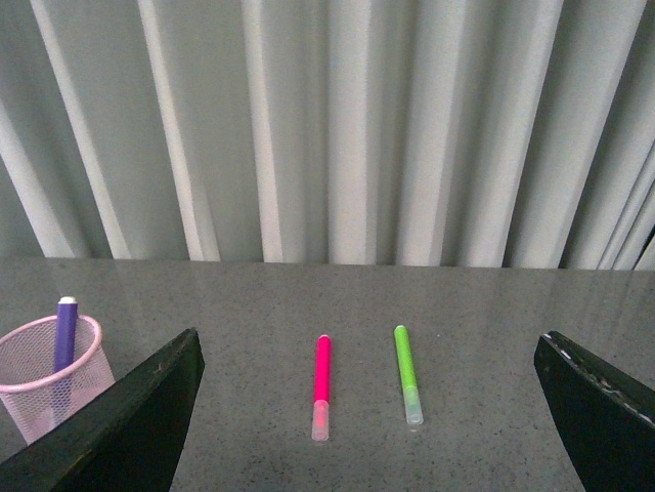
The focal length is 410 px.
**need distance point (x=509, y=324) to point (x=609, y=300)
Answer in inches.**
6.8 in

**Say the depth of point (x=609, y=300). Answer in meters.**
0.571 m

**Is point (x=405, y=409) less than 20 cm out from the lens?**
Nope

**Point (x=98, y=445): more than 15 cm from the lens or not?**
Nope

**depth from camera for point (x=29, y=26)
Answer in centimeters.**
54.5 cm

